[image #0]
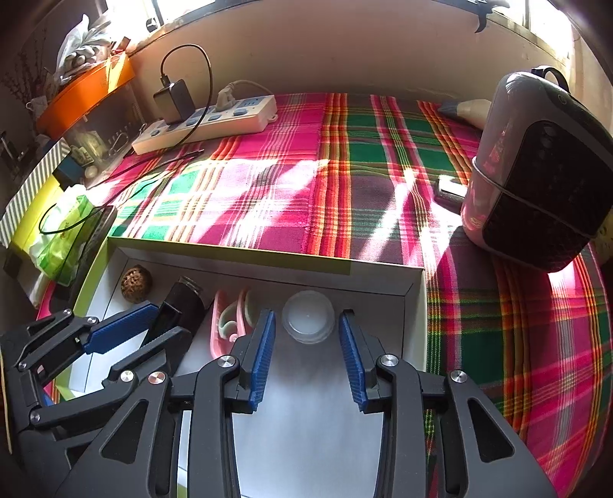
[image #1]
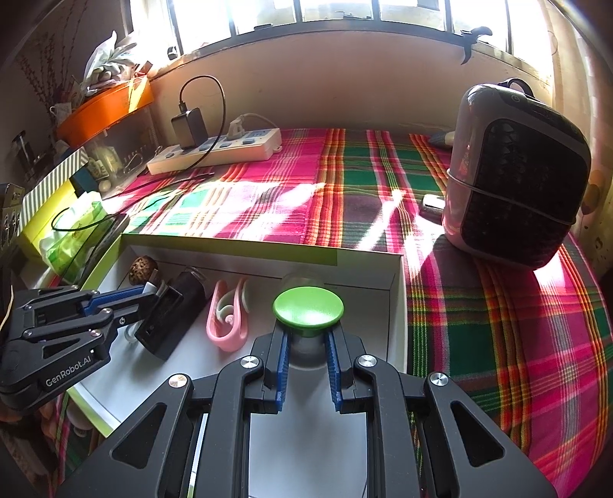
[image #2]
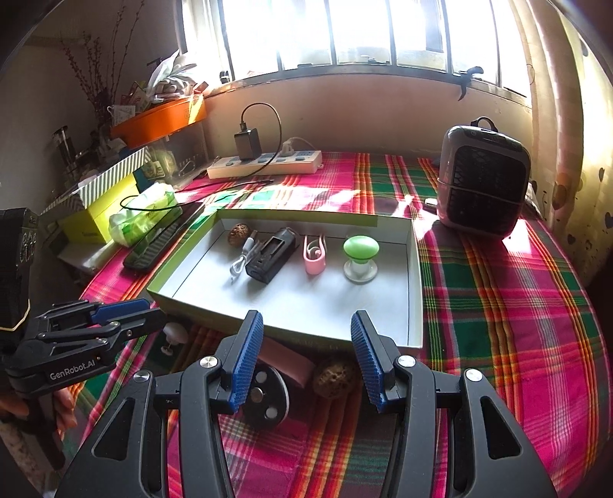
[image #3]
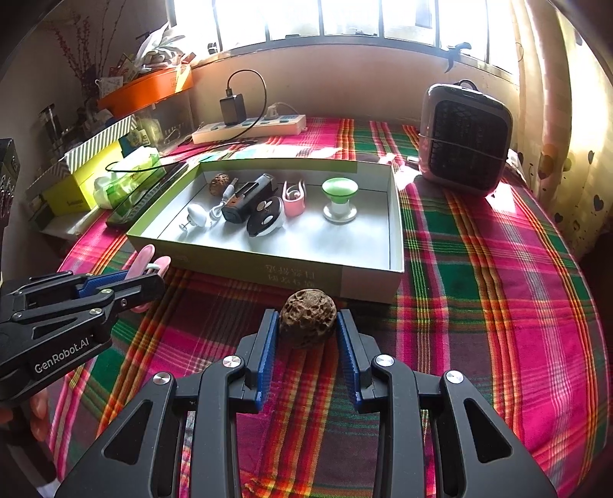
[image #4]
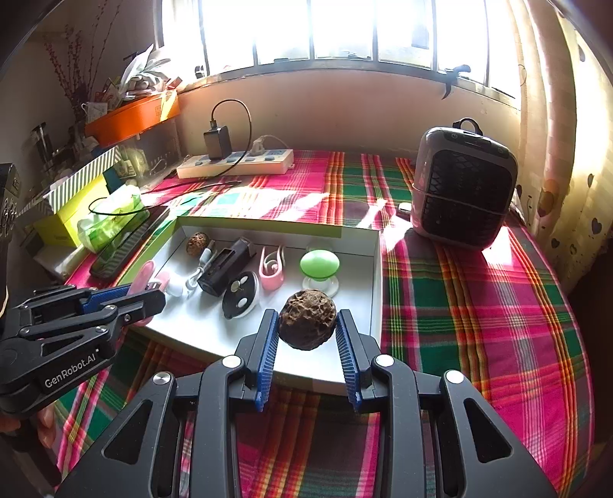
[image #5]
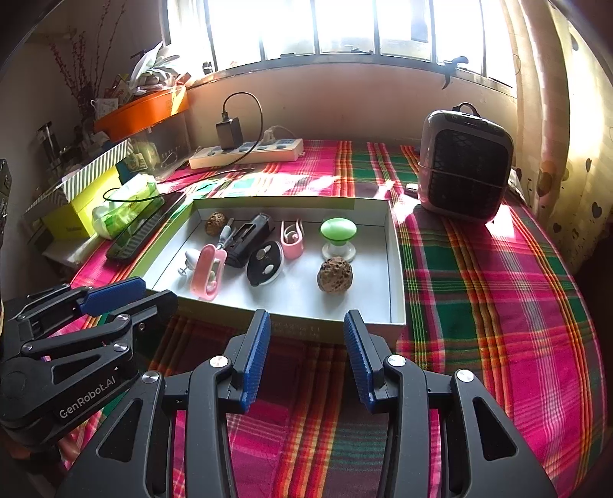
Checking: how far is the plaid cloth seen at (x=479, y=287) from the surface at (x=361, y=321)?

6.4 in

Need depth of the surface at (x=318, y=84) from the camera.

17.7 in

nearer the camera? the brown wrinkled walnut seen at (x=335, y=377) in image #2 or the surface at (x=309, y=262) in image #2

the brown wrinkled walnut seen at (x=335, y=377) in image #2

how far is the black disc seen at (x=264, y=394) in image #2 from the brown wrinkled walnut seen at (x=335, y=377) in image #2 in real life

1.9 in

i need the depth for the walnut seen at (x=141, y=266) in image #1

6.3 in

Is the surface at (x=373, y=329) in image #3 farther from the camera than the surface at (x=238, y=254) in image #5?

no

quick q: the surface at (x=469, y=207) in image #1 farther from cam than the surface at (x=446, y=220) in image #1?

no

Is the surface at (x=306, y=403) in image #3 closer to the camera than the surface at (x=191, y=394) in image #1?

no

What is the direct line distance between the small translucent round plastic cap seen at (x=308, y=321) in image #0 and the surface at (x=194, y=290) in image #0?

2.9 in

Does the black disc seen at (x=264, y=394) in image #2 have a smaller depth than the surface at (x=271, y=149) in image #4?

yes

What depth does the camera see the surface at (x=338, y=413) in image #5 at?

5.1 in

